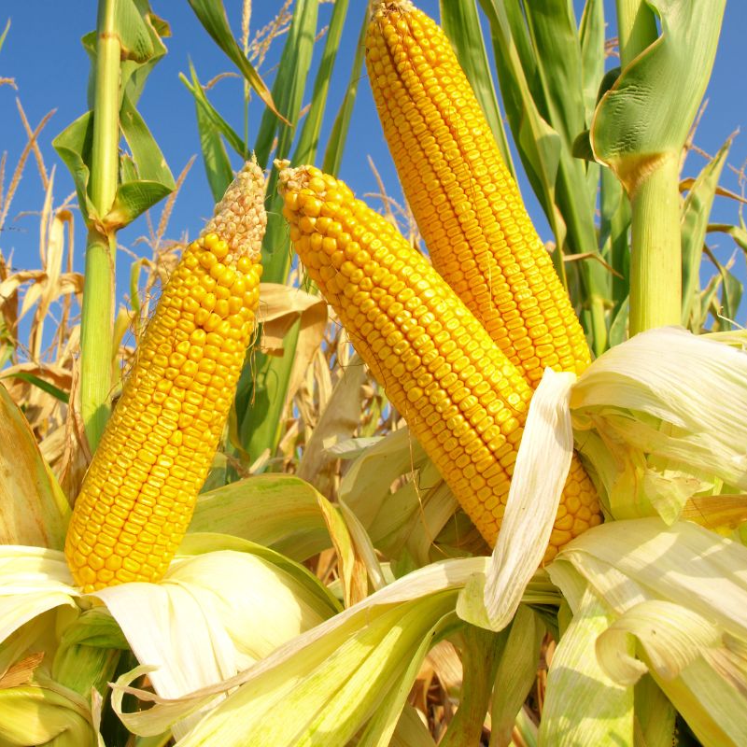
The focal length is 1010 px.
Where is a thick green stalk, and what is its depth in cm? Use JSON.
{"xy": [655, 250], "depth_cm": 49.2}
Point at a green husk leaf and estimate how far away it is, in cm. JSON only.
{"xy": [266, 514], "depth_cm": 53.1}
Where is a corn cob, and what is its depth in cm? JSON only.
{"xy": [173, 401], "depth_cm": 46.9}
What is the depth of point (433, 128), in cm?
49.8
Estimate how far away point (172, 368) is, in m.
0.47
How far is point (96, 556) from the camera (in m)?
0.47
